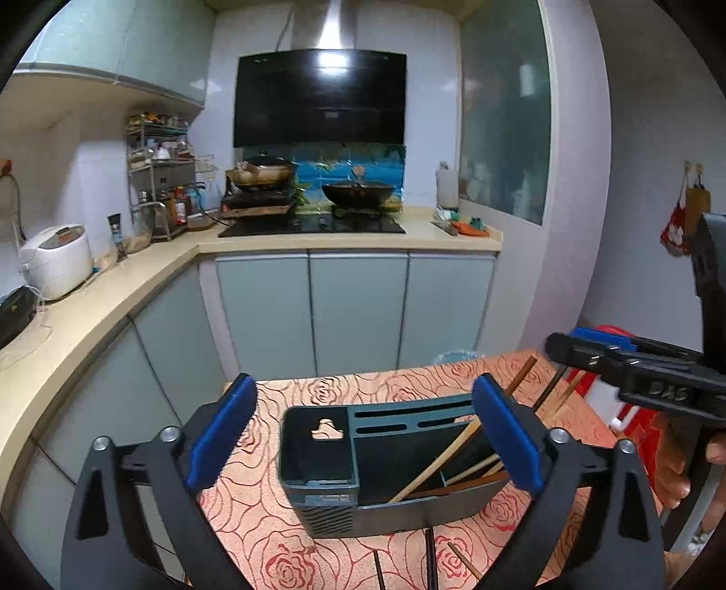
depth reading for the surface at [375, 410]	22.3 cm.
more remote of the surface at [234, 127] and the surface at [583, 243]	The surface at [234, 127].
the surface at [519, 217] depth (from camera)	89.9 cm.
measured depth of the surface at [239, 134]	109.9 cm.
the surface at [248, 278] camera range	99.8 cm.
viewer distance to the surface at [294, 132]	114.2 cm.
